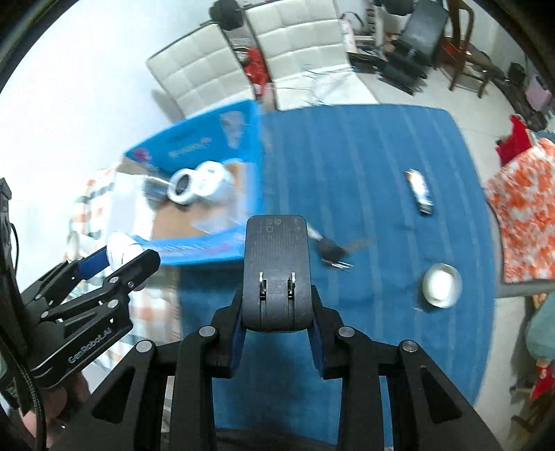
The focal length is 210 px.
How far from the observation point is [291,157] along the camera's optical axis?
14.13 inches

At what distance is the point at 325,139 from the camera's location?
350mm

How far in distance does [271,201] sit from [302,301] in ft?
0.902

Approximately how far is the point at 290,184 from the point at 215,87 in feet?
2.734

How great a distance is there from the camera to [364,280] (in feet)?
0.943

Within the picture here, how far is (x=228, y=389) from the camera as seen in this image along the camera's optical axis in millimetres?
301

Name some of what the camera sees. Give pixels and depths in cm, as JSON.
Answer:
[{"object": "black charger", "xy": [276, 267], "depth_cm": 9.8}, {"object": "blue striped tabletop", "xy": [364, 167], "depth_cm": 32.1}, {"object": "round metal lid", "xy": [442, 285], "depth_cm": 23.4}, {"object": "small dark printed packet", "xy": [420, 193], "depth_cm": 28.0}]

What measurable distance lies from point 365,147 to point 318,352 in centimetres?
35.1

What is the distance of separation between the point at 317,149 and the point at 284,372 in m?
0.375

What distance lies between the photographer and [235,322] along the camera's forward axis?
0.281ft

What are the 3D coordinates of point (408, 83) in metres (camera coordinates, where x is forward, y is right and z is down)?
(0.972, 0.922, -1.053)

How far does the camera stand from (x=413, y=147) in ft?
0.990

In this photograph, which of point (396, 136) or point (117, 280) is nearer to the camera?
point (117, 280)

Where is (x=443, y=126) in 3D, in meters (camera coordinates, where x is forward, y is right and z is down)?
(0.290, 0.341, -0.221)

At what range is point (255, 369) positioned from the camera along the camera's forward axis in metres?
0.298

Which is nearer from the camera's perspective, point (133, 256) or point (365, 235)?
point (133, 256)

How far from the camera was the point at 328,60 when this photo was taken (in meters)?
0.715

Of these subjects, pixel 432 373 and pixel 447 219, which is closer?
pixel 432 373
